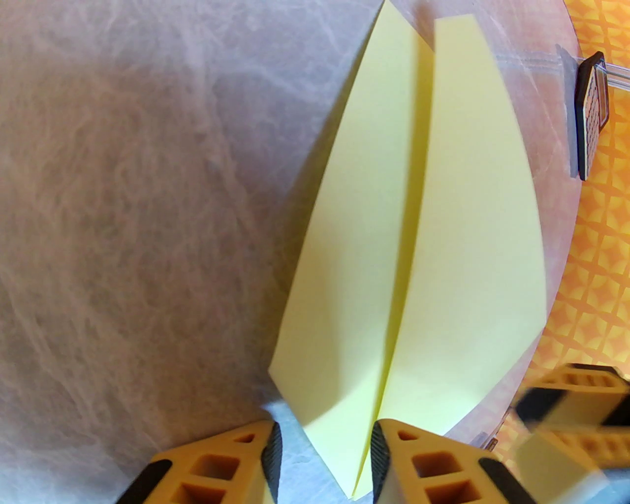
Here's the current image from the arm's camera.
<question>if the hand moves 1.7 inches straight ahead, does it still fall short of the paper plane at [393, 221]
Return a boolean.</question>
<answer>false</answer>
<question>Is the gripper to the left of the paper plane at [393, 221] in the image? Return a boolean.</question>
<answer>true</answer>
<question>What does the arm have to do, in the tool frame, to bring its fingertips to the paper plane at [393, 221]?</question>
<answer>1.1 inches right, 2.0 inches up and 1.1 inches forward</answer>
